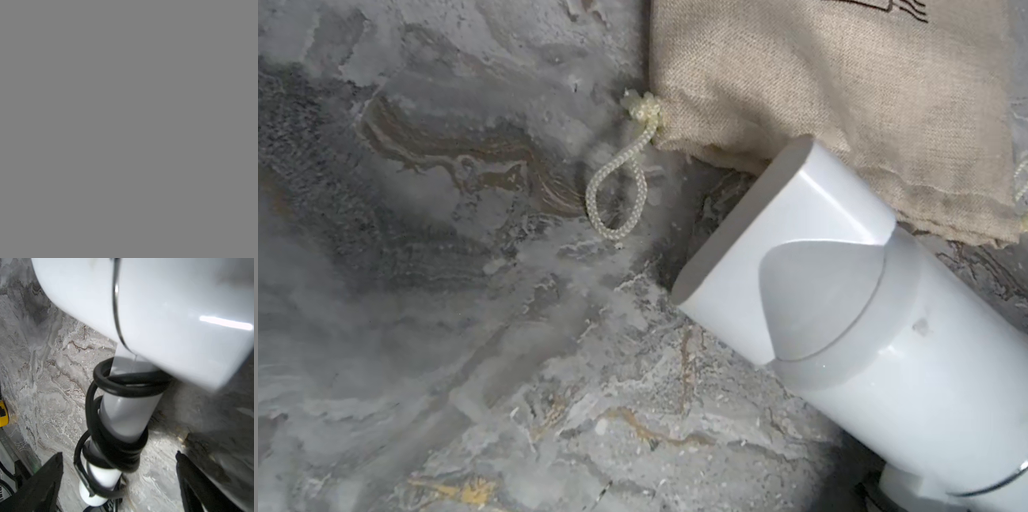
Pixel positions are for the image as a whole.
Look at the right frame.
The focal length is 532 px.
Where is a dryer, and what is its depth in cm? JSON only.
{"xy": [897, 364], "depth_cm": 16.2}
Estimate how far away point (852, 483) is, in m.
0.224
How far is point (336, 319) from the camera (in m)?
0.157
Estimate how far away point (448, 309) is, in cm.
16.9
